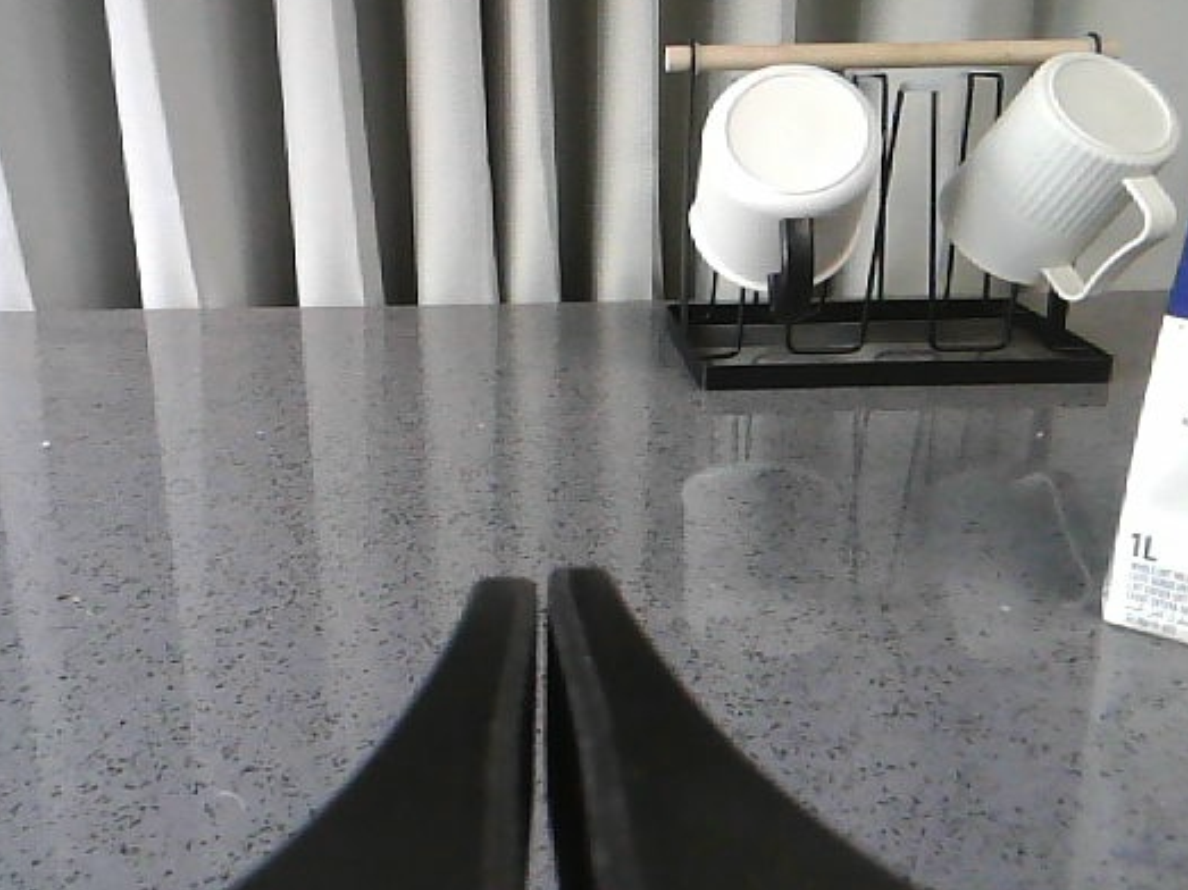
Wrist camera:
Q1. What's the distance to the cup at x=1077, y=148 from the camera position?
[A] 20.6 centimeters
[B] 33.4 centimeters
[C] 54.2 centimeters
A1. C

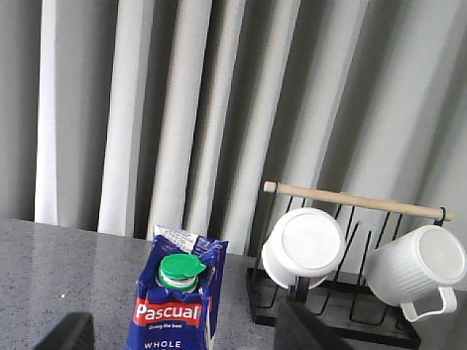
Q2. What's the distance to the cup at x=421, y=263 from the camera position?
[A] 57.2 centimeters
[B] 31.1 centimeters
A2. A

